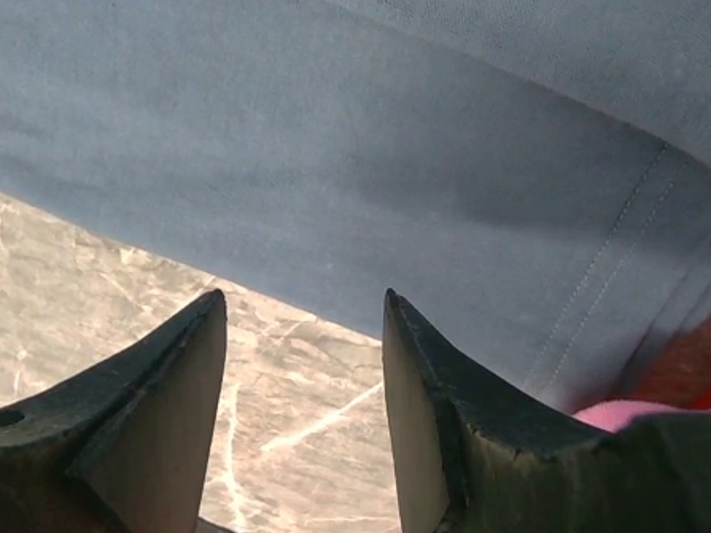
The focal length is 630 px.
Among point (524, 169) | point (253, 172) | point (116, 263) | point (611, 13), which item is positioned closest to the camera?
point (611, 13)

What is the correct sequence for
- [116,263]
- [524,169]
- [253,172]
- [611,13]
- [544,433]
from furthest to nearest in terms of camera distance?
[116,263] → [253,172] → [524,169] → [611,13] → [544,433]

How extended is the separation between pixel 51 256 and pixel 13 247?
18mm

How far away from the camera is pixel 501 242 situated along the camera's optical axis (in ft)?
0.584

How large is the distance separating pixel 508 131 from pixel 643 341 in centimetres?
7.5

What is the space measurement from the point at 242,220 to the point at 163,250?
0.036 metres

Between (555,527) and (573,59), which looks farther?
(573,59)

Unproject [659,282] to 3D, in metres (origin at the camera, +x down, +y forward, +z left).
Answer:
(0.004, 0.170, -0.081)

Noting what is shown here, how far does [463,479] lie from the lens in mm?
66

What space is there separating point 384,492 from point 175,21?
227 mm

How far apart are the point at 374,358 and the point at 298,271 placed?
0.174 feet

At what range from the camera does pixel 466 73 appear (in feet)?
0.499

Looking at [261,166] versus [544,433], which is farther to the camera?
[261,166]

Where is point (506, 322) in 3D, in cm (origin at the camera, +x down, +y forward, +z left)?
(1.7, 19.4, -4.6)

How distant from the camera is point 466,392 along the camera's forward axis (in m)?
0.089

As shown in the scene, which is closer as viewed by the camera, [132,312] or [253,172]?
[253,172]

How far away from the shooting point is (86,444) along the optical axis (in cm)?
6.7

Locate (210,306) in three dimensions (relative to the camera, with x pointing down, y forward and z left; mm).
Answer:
(8, 132, 31)

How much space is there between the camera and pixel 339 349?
0.777 ft

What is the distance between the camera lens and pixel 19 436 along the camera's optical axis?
0.065m

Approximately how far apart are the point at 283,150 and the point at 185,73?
34 mm

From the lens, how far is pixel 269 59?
0.522 ft

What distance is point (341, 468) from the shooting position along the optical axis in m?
0.293
